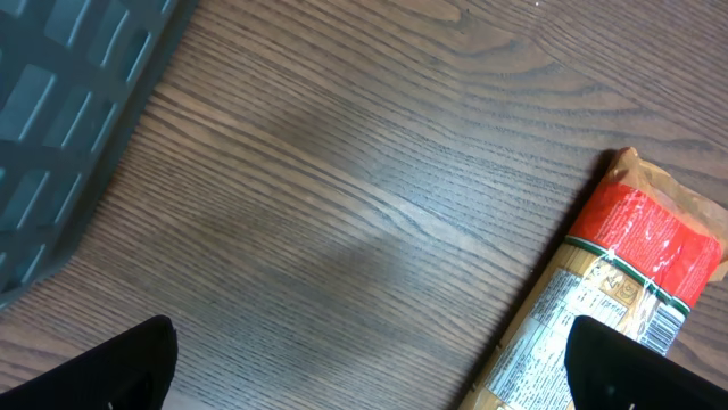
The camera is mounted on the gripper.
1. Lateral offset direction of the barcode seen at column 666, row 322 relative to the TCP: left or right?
right
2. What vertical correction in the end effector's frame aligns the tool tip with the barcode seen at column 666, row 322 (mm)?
79 millimetres down
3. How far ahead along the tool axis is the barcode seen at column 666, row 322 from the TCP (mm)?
87 millimetres
